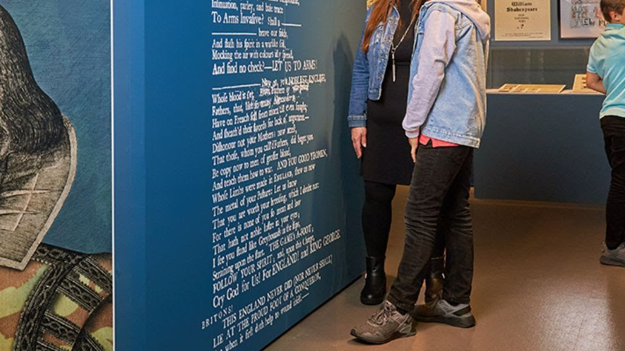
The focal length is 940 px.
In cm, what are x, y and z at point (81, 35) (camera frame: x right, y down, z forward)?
(-63, -38, 254)

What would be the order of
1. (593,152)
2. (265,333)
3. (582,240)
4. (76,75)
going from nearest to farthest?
1. (76,75)
2. (265,333)
3. (582,240)
4. (593,152)

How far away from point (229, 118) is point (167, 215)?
53 centimetres

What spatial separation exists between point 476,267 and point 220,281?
7.18 feet

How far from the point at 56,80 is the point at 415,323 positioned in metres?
2.06

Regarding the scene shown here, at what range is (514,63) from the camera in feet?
23.9

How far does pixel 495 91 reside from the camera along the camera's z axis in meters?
7.20

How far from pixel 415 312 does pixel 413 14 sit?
128 cm

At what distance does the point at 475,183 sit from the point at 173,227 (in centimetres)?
471

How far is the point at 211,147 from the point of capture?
3142mm

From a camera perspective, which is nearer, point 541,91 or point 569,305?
point 569,305

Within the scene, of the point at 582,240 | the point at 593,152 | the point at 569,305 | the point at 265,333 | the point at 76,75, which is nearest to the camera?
the point at 76,75

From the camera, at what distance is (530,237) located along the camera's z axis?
5853 mm

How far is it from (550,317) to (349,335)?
91 cm

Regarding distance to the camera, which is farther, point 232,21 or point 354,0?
point 354,0

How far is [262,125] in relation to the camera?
140 inches

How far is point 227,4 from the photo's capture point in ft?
10.6

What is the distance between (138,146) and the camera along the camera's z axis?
2.73 meters

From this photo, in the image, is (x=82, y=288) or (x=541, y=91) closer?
(x=82, y=288)

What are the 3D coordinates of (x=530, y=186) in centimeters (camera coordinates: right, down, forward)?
(165, 8, 717)

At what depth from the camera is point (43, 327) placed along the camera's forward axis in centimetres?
253

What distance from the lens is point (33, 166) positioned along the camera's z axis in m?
2.47

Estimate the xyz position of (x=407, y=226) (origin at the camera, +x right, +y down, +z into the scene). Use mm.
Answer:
(380, 202, 3788)
